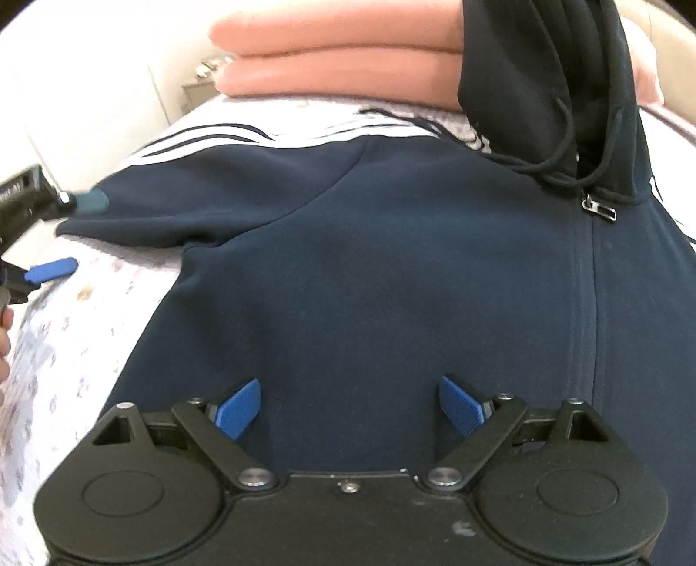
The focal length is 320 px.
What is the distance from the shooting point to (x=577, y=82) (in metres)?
0.193

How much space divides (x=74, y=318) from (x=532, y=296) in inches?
13.75

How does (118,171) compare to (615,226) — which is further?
(118,171)

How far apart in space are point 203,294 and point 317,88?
33.9 cm

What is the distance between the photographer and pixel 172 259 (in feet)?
0.707

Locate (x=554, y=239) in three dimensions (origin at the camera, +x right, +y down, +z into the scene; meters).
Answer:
(0.148, -0.046, 0.196)

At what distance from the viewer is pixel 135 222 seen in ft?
0.725

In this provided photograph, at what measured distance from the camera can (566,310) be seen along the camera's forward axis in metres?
0.166

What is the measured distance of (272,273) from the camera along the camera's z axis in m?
0.190

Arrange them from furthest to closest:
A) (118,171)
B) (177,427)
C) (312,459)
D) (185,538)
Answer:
1. (118,171)
2. (312,459)
3. (177,427)
4. (185,538)

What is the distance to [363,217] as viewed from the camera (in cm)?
21.4

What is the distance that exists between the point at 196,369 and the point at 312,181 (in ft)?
0.556

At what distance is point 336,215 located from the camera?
217 mm

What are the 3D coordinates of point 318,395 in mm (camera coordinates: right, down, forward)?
(-15, 44, 151)

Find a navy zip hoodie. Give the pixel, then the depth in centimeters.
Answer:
(348, 261), 19.3 centimeters

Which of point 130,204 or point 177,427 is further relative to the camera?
point 130,204

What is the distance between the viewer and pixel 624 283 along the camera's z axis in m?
0.171

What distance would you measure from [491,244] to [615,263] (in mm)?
109
